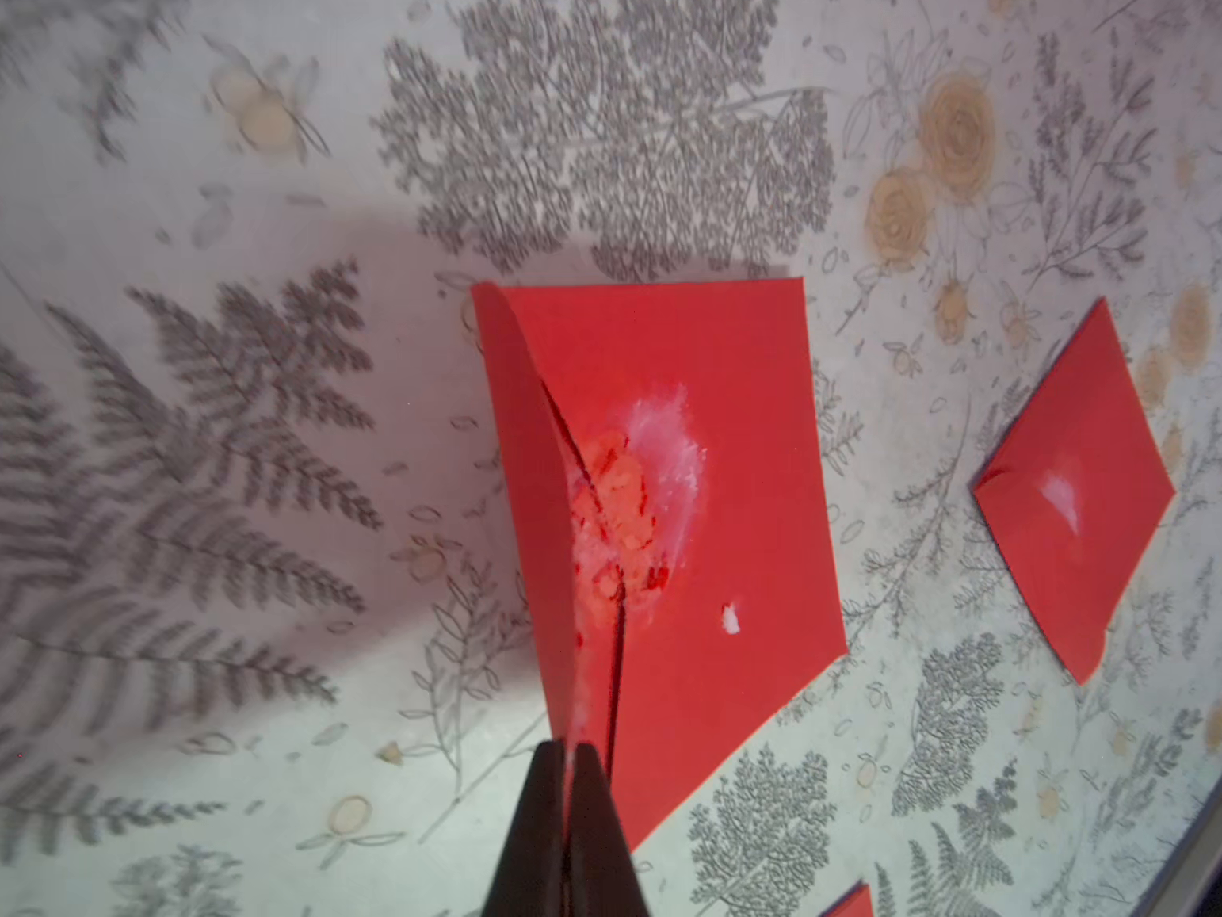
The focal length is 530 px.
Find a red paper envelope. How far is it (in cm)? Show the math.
Location: (654, 406)
Edge pixels: (637, 286), (698, 785)
Size in the image = √((698 - 637)² + (785 - 286)²) = 503 px
Real size ≈ 13.1 cm
Depth = focal length · real size / size in the image = 530 · 13.1 / 503 = 13.8 cm
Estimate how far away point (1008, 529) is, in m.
0.204
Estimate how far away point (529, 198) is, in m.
0.126
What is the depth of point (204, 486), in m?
0.106
